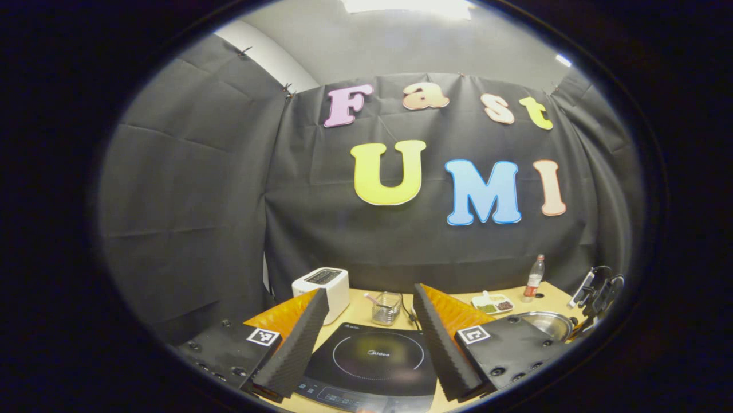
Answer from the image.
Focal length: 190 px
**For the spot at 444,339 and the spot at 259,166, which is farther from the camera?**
spot at 259,166

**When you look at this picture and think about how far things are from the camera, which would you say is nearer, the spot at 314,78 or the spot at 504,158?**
spot at 504,158

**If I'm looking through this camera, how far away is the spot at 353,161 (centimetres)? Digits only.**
86.7

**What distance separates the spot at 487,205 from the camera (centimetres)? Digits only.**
69.3

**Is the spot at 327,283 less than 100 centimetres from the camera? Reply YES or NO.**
YES

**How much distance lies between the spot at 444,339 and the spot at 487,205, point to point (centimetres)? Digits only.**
80.5

